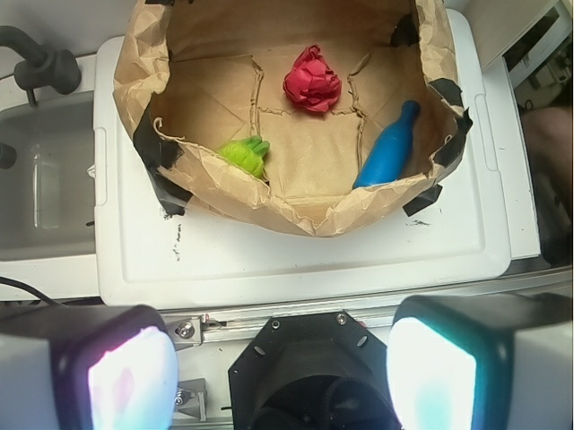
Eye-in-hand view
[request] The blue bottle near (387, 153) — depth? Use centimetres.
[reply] 26.2 centimetres.
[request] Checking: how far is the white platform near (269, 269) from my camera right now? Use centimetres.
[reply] 28.6 centimetres.
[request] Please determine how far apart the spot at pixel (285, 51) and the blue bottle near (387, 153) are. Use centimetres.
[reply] 15.5 centimetres.
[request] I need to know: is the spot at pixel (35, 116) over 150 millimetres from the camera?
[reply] Yes.
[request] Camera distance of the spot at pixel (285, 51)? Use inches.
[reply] 12.1 inches.
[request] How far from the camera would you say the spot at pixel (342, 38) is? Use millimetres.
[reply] 303 millimetres.
